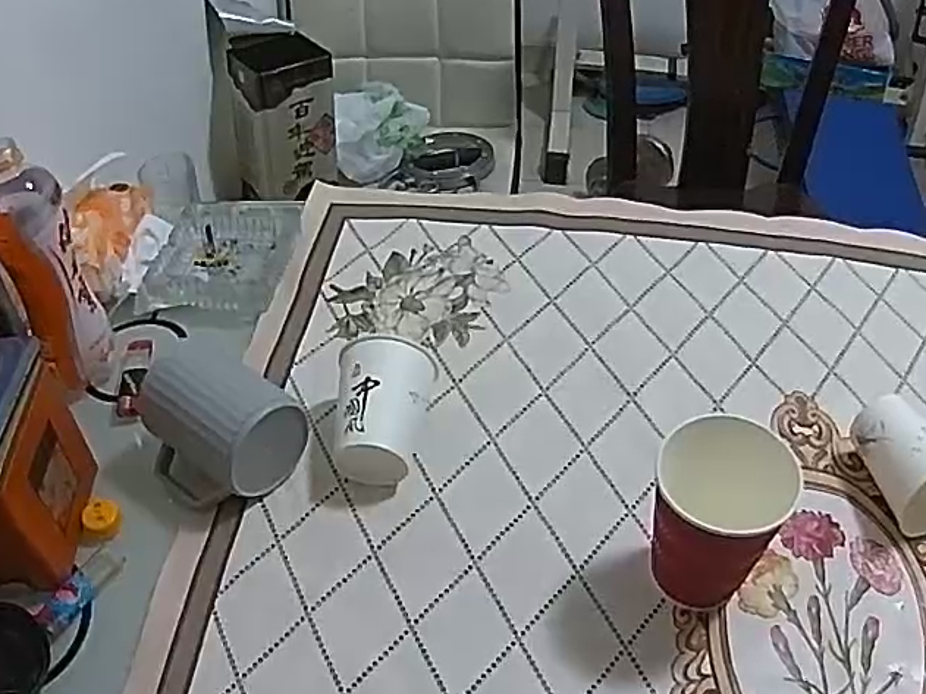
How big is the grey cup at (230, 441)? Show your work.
Real span ~ 12.3 cm
Edges: (144, 379), (283, 480)
Span in the image = sqrt((283 - 144)**2 + (480 - 379)**2) = 172 px
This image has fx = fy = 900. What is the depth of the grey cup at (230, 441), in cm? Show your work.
Distance from the camera = focal length * real span / span in the image = 900 * 12.3 / 172 = 64.4 cm
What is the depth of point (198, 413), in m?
0.599
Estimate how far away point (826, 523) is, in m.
0.602
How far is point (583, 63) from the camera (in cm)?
236.1
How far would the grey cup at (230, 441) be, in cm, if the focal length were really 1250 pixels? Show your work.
Distance from the camera = focal length * real span / span in the image = 1250 * 12.3 / 172 = 89.4 cm
